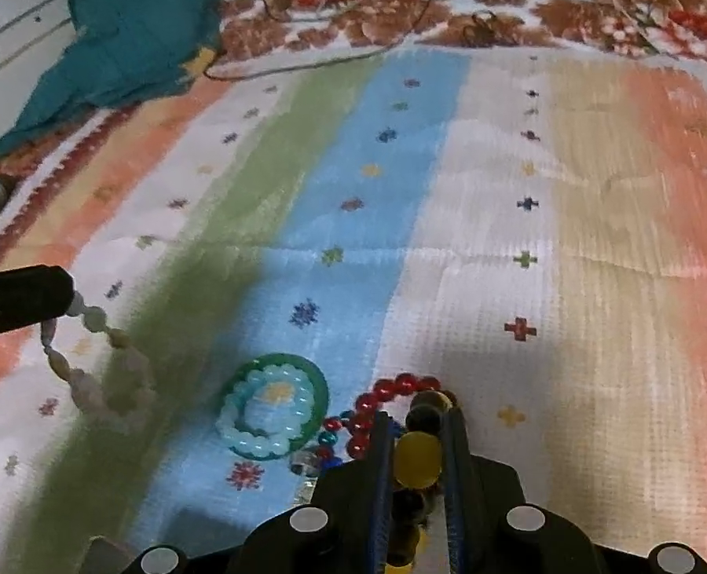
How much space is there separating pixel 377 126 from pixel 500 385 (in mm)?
321

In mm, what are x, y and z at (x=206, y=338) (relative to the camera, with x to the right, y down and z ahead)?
(-105, 35, 331)

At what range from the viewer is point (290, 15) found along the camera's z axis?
0.800m

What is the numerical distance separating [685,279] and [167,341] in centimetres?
36.8

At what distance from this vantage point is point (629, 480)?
19.9cm

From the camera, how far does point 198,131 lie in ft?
1.870

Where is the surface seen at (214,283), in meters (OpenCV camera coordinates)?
(-0.109, -0.003, 0.369)

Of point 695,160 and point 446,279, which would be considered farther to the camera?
point 695,160

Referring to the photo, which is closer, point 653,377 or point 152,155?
point 653,377

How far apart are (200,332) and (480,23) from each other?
61.2cm

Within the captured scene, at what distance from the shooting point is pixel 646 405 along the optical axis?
22.3 centimetres

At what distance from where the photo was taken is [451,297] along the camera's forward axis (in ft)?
1.000

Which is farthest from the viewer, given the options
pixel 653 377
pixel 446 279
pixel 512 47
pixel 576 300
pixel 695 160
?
pixel 512 47

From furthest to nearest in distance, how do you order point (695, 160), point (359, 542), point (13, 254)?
point (13, 254), point (695, 160), point (359, 542)

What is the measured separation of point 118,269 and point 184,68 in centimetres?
49.6

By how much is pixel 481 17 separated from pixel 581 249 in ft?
1.737

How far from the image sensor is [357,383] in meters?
0.280

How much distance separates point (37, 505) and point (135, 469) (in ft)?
0.293

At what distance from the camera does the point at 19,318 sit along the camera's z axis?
0.134 meters

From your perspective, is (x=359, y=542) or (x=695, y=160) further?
(x=695, y=160)

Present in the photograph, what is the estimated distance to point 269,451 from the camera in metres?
0.263

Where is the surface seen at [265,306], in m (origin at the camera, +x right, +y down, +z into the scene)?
(-0.063, 0.013, 0.341)

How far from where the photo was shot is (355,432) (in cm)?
25.9
